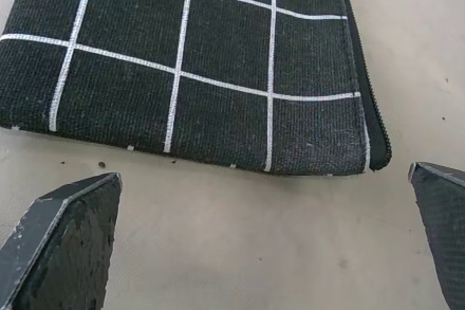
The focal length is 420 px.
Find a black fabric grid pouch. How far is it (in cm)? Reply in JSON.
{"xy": [141, 46], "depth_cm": 14.1}
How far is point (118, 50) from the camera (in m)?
0.137
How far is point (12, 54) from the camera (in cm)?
12.5
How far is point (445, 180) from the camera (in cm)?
8.5
